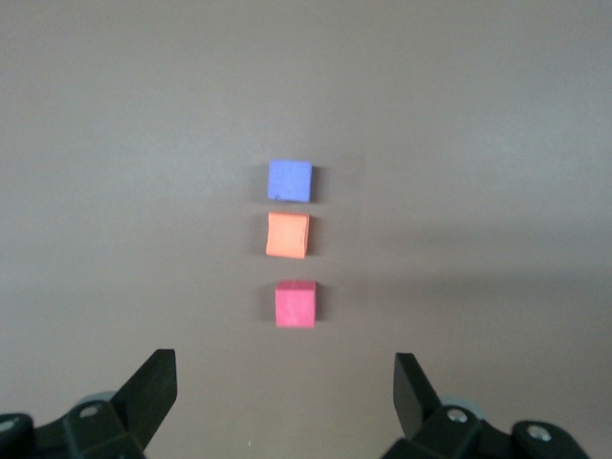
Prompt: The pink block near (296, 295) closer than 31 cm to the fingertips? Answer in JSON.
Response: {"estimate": false}

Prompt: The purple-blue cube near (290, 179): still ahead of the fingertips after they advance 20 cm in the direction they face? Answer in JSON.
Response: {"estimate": true}

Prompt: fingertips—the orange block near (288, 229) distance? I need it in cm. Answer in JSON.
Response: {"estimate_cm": 40.0}

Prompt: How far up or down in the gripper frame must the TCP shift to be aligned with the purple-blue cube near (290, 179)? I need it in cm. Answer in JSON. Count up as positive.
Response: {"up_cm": 10.8}

